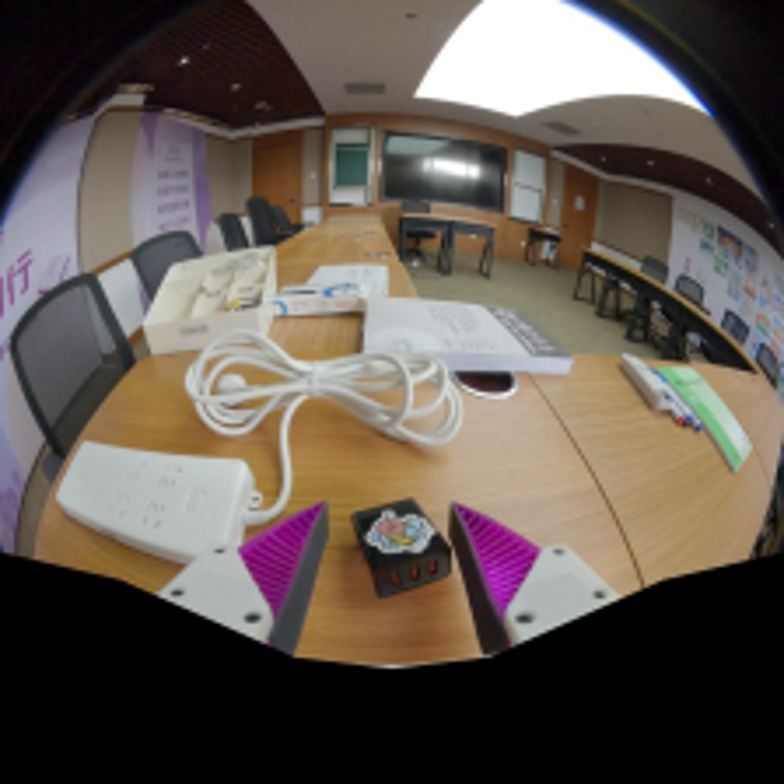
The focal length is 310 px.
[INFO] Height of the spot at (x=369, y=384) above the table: 46 millimeters.
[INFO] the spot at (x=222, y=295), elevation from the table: 61 millimeters.
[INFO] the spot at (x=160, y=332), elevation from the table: 35 millimeters.
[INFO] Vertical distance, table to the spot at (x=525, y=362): 19 millimeters.
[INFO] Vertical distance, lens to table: 195 millimeters.
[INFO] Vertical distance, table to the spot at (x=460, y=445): 0 millimeters.
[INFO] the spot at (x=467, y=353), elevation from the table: 26 millimeters.
